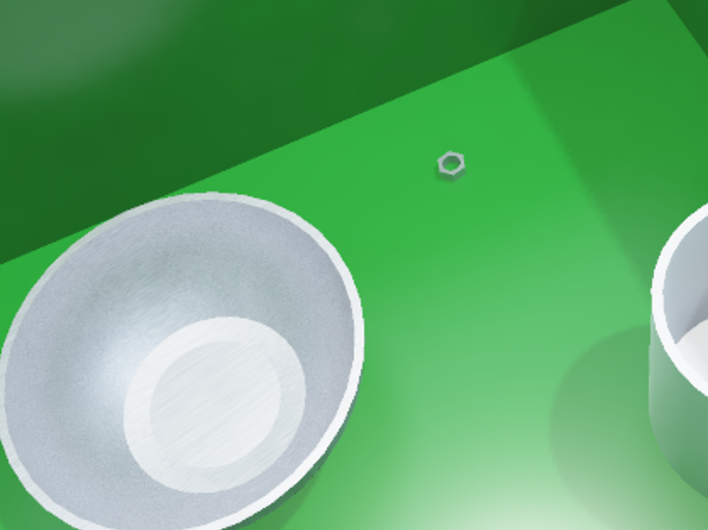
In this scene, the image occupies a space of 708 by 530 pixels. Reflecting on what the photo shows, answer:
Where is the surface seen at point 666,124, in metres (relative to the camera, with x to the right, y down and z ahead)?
(0.118, -0.053, 0.449)

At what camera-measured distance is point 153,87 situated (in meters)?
0.427

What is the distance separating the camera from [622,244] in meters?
0.429

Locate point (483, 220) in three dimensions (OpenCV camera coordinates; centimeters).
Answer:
(4.8, -1.6, 44.5)

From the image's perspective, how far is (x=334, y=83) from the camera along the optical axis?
45.9cm

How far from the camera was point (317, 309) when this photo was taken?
1.378 ft

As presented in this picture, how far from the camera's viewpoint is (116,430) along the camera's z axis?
0.425m

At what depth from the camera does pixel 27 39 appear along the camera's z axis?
390mm

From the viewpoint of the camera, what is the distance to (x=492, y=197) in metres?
0.449

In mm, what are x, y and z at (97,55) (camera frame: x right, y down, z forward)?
(-86, -70, 406)

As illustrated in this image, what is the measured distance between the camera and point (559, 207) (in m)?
0.441

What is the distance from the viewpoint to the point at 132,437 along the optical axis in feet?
1.395

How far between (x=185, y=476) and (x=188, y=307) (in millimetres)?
62
